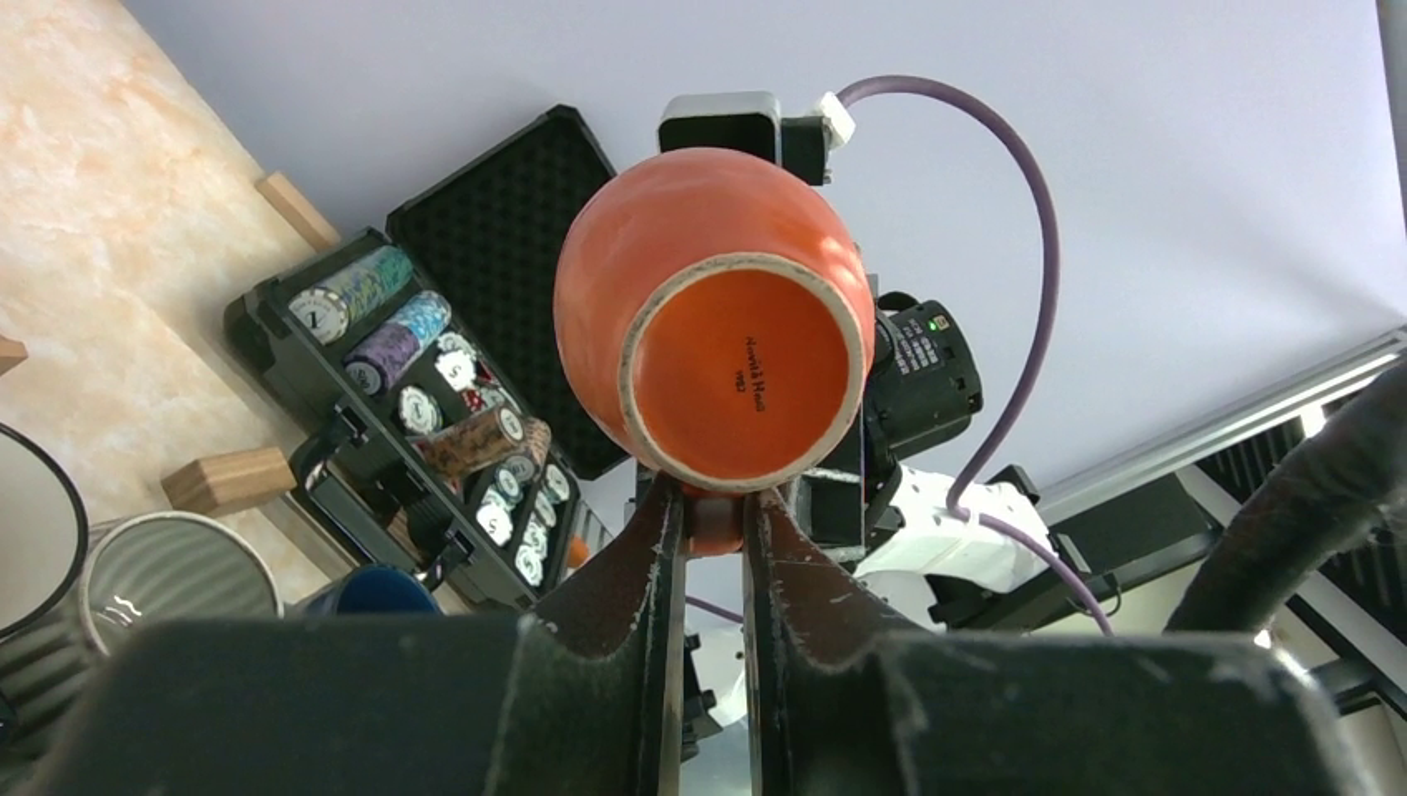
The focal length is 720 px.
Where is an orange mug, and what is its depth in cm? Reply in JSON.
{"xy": [710, 299], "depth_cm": 11.2}
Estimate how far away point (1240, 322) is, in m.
0.797
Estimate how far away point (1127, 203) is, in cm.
73.5
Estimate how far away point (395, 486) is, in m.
0.525
